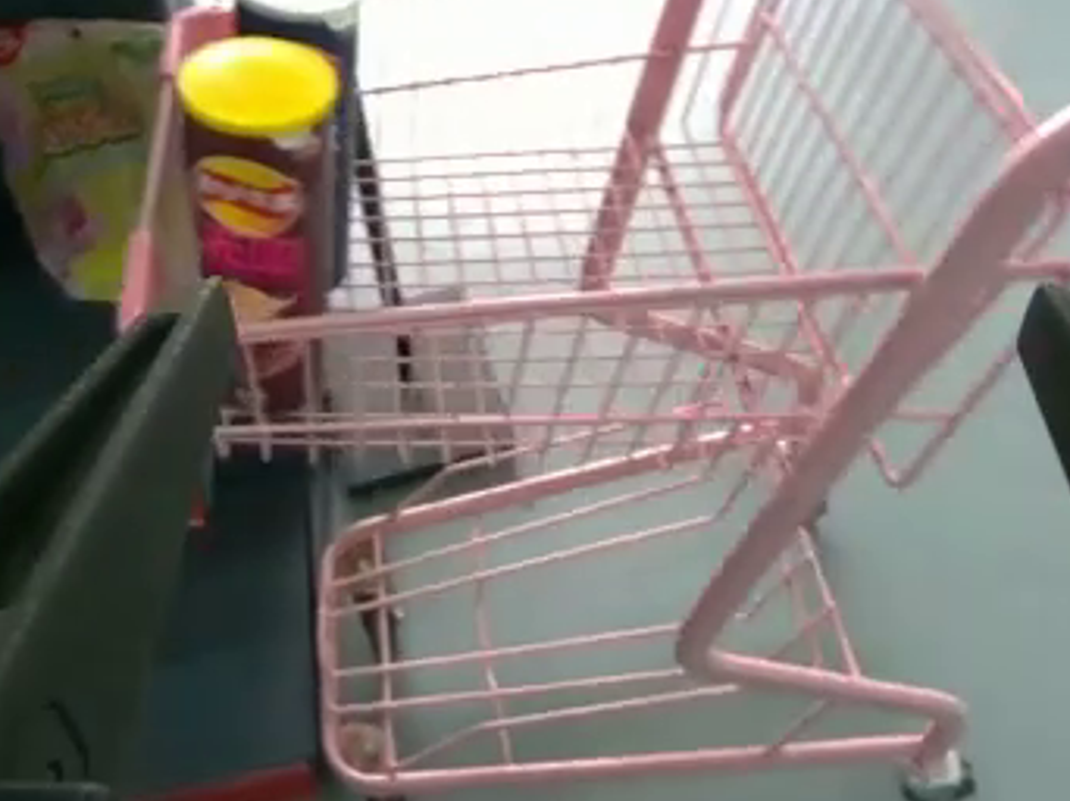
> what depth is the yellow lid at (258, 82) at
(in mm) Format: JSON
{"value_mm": 458}
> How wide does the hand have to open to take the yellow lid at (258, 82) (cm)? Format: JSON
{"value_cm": 6.9}
